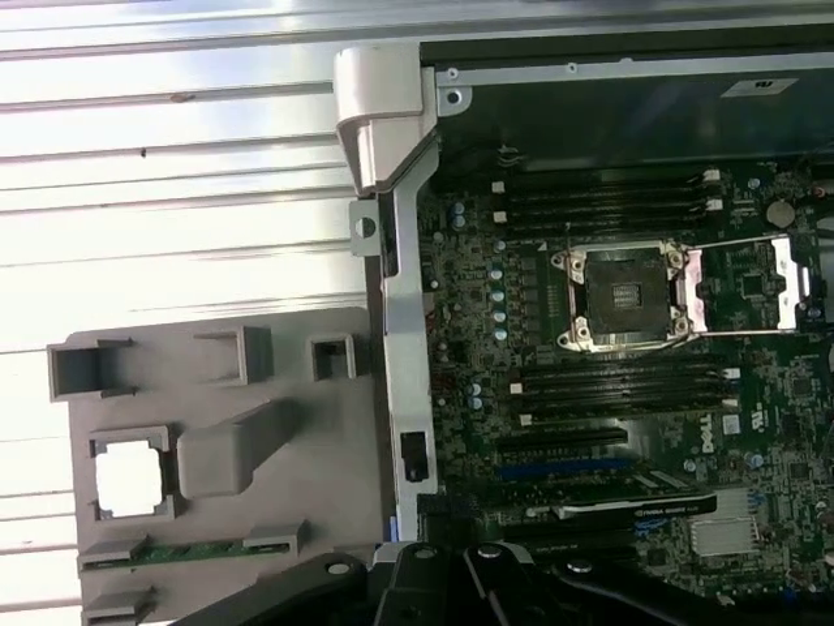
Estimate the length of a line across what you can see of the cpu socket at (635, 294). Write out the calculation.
Real span ~ 8.1 cm
Opposite edges: (569, 300), (683, 291)
Apparent span = sqrt((683 - 569)**2 + (300 - 291)**2) = 114 px
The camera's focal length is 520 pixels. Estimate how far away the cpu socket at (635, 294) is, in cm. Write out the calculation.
Distance from the camera = focal length * real span / apparent span = 520 * 8.1 / 114 = 36.9 cm
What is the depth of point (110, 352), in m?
0.364
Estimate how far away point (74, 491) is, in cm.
35.9
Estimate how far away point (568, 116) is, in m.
0.263
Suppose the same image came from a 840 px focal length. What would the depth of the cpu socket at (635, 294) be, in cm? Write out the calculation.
Distance from the camera = focal length * real span / apparent span = 840 * 8.1 / 114 = 59.7 cm
